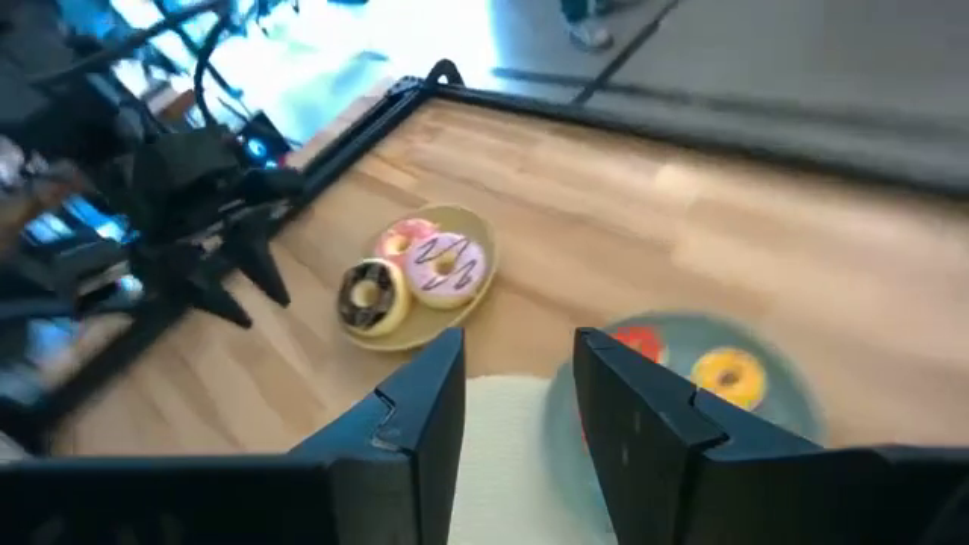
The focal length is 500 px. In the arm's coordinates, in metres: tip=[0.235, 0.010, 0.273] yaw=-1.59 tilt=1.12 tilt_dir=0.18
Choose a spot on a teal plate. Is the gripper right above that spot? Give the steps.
Teal plate: at (694, 333)
Going straight down, the gripper lands: below the picture
Error right in the picture: about 0.059 m
Error up in the picture: about 0.165 m
Picture right, in the arm's axes = (cos(yaw), sin(yaw)) = (cos(-1.59), sin(-1.59)) = (-0.019, -1.000)
Picture up, in the arm's axes = (-sin(yaw), cos(yaw)) = (1.000, -0.019)
Move = error right * picture right + error up * picture up = 0.059 * (-0.019, -1.000) + 0.165 * (1.000, -0.019) = (0.164, -0.062) m
Goal = tip + move = (0.235, 0.010) + (0.164, -0.062) = (0.399, -0.052) m
Distance to move = sqrt(0.164^2 + (-0.062)^2) = 0.175 m
Lined up (within 0.02 m)? 0.175 >= 0.02, so no
